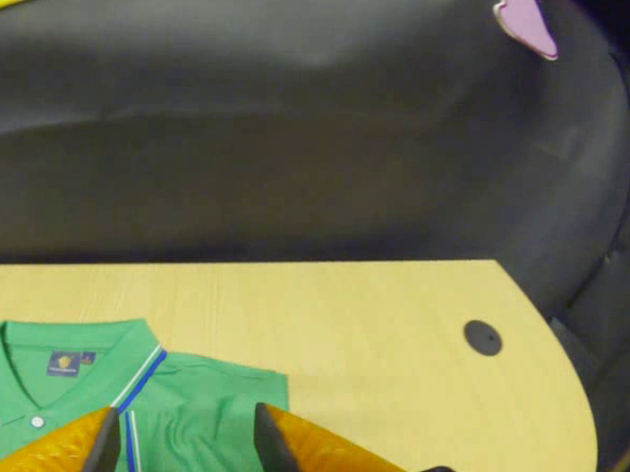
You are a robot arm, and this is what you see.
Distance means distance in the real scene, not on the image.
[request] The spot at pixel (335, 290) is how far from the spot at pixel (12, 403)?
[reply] around 33.1 centimeters
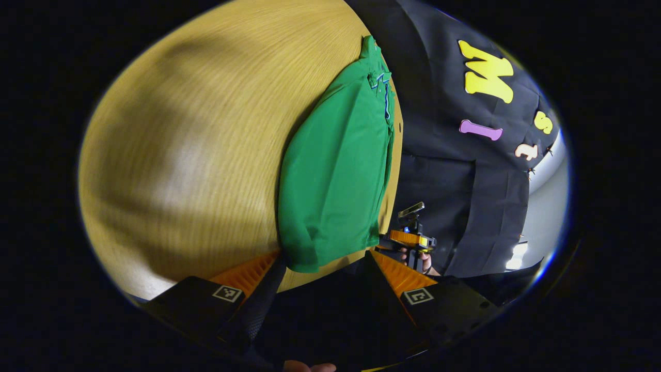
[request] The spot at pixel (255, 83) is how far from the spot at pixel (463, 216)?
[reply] around 152.4 centimeters
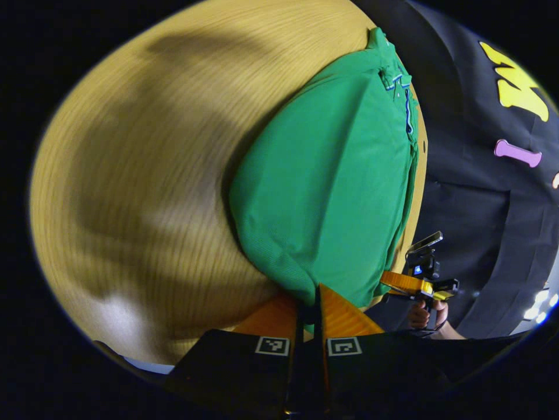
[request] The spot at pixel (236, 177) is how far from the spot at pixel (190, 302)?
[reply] around 7.8 centimeters
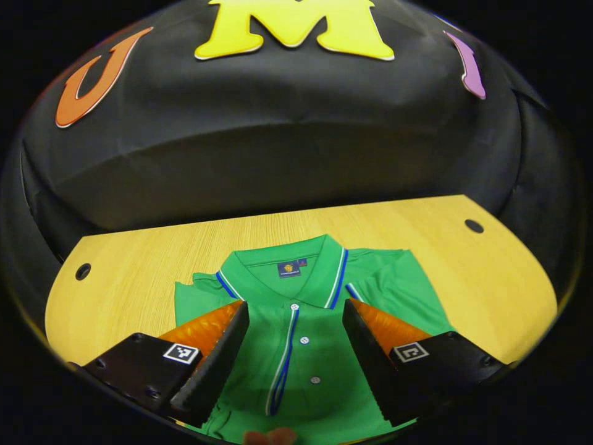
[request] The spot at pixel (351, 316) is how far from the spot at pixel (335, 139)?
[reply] around 28.5 centimeters
